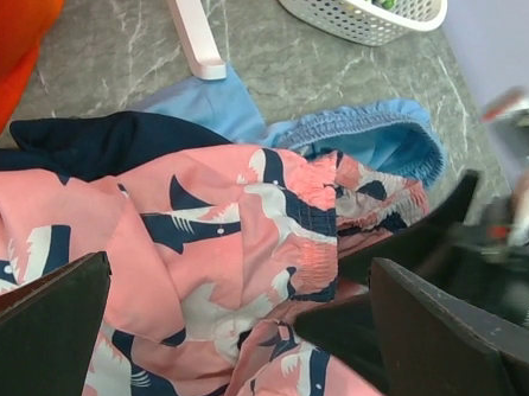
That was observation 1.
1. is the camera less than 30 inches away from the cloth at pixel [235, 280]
yes
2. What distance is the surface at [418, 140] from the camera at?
about 17.0 inches
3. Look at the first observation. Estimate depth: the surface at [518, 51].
about 27.6 inches
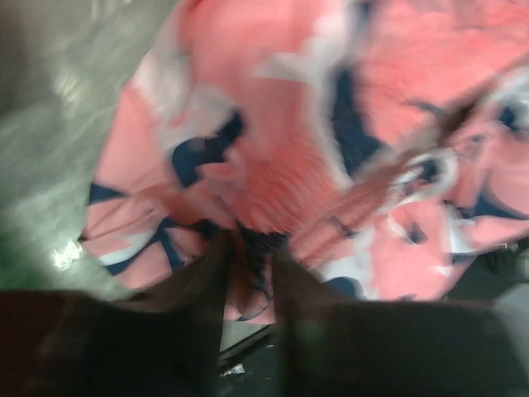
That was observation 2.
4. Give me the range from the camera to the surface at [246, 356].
about 10.7 inches
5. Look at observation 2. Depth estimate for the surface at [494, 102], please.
about 7.5 inches
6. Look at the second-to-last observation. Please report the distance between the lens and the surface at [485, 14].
about 28.6 inches
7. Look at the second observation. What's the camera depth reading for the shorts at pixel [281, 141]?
about 4.4 inches
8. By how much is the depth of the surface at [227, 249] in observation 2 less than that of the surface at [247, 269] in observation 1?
5.9 inches
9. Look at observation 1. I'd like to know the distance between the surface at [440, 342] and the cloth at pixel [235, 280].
about 7.5 inches
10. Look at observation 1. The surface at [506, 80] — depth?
about 28.5 inches
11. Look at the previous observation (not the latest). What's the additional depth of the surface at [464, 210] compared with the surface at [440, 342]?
about 8.1 inches
